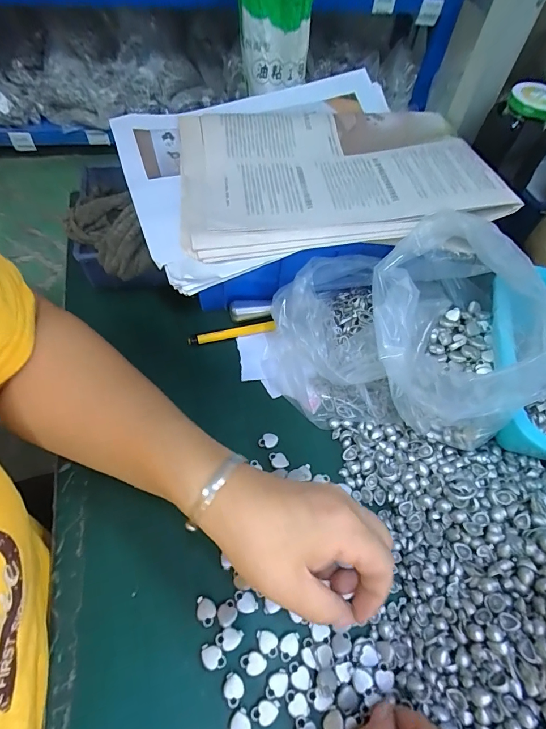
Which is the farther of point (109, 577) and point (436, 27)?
point (436, 27)

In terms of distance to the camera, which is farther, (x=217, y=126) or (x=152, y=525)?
(x=217, y=126)

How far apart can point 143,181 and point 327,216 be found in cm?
18.7

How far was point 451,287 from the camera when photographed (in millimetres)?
374

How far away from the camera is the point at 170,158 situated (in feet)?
1.308

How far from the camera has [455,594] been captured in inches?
10.92

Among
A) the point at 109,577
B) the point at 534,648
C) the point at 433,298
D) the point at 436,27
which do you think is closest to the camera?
the point at 534,648

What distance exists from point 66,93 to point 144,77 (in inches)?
14.24

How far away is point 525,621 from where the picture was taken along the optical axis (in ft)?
0.828

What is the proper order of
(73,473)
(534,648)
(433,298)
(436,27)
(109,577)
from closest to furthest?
(534,648) → (109,577) → (73,473) → (433,298) → (436,27)

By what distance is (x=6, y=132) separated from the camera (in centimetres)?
178.0

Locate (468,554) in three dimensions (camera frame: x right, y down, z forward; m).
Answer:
(0.141, 0.137, 0.286)

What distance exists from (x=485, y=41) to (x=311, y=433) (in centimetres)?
39.3

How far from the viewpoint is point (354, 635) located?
274 millimetres

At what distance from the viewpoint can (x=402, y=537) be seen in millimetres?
304

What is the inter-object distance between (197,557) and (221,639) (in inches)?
2.12

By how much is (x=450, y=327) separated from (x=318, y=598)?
0.251 m

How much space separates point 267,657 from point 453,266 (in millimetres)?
322

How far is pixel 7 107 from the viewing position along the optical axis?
178.7 centimetres

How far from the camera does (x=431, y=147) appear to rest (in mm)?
379

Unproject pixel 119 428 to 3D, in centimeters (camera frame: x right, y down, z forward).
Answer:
(-9.7, 4.0, 25.0)

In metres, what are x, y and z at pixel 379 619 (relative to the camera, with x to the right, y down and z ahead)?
(0.075, 0.179, 0.279)

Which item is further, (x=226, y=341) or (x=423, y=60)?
(x=423, y=60)
